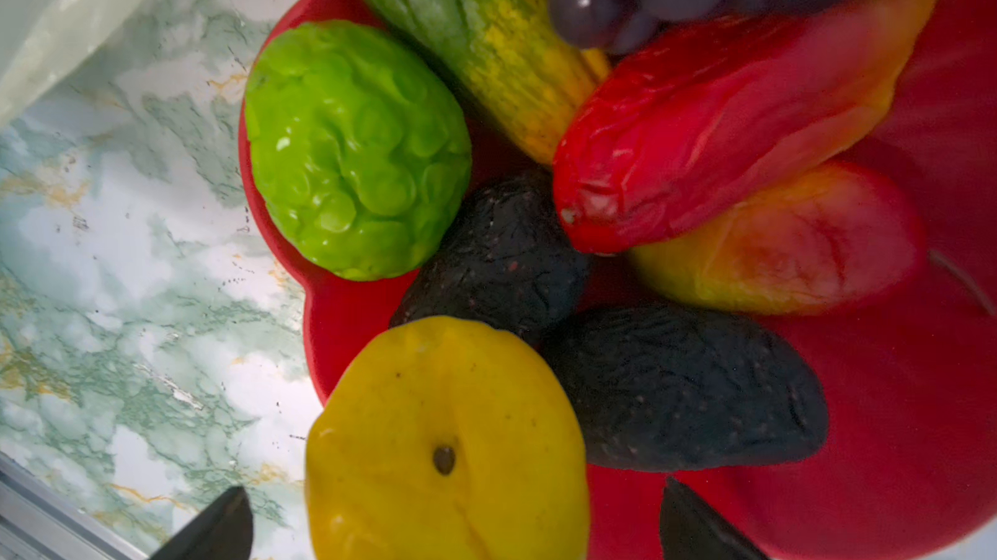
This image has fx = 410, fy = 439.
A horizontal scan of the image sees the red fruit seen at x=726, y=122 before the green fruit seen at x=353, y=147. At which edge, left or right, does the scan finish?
left
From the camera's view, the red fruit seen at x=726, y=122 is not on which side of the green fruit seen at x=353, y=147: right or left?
left
